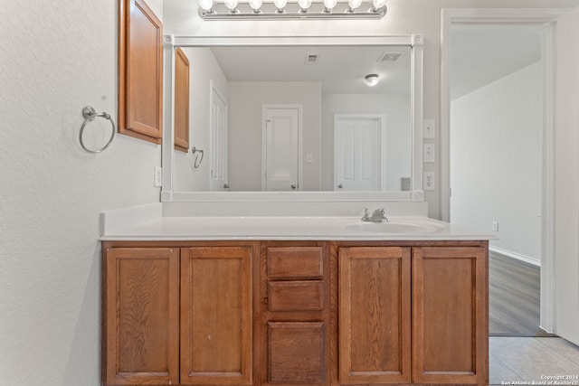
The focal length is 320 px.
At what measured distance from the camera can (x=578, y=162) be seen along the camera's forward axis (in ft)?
6.13

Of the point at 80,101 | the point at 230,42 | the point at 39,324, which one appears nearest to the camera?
the point at 39,324

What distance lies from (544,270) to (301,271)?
1.79 m

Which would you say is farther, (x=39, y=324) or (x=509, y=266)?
(x=509, y=266)

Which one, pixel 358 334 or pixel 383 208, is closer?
pixel 358 334

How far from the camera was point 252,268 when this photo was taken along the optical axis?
1.34m

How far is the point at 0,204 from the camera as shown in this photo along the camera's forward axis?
0.88 meters

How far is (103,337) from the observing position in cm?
132

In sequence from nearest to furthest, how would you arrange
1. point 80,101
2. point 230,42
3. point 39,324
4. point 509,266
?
point 39,324 → point 80,101 → point 230,42 → point 509,266

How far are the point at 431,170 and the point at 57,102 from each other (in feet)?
6.09

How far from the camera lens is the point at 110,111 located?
54.5 inches

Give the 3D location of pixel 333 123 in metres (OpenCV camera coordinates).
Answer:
(0.27, -0.42, 1.95)

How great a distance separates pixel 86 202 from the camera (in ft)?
4.03

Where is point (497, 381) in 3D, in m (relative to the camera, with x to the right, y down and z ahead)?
(1.02, 0.93, 1.57)

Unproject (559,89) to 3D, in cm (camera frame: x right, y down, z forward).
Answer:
(166, -64, 197)

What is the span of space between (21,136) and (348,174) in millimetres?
1525

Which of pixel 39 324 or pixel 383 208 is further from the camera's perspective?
pixel 383 208

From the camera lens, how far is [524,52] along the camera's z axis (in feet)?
11.2

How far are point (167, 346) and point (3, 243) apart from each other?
0.72m

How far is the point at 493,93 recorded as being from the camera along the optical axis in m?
4.52

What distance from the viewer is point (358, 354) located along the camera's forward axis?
134 cm

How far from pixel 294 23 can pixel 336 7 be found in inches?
10.3

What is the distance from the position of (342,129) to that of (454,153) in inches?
175
